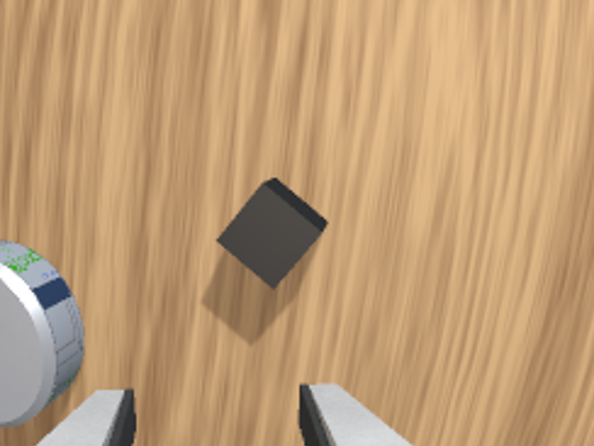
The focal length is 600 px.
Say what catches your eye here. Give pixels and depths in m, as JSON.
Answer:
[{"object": "block", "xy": [273, 232], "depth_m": 0.216}]

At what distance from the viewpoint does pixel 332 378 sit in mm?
250

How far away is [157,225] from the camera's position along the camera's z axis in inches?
9.86

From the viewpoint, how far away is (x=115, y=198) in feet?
0.82

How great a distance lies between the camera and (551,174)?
0.742ft

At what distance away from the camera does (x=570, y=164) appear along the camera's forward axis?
22.4 centimetres

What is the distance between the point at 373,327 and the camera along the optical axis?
0.24 metres

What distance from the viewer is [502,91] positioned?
22.4 centimetres
